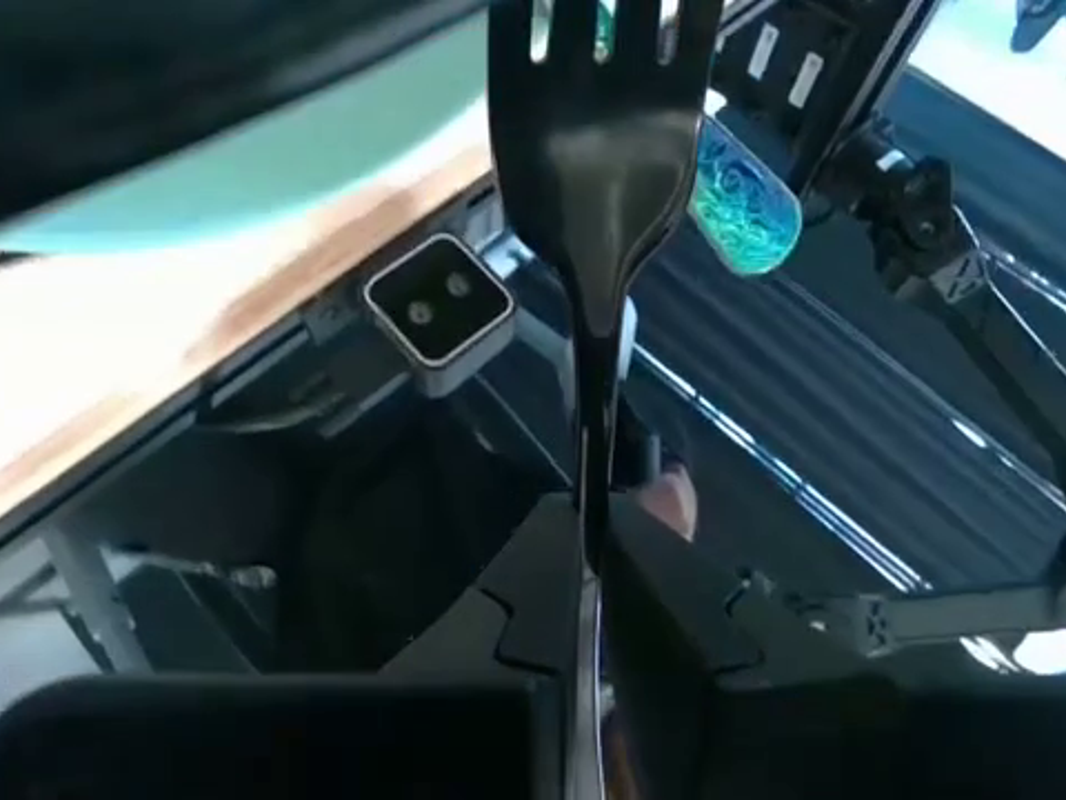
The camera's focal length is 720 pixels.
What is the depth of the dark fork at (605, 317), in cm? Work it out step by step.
True size: about 5.9 cm
Opposite edges: (605, 58), (605, 534)
Size in pixels = 534 - 58 = 476 px
Distance from the camera = focal length * true size / size in pixels = 720 * 5.9 / 476 = 8.9 cm
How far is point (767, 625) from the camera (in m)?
0.066
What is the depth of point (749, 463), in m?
1.817
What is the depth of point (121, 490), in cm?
26.0
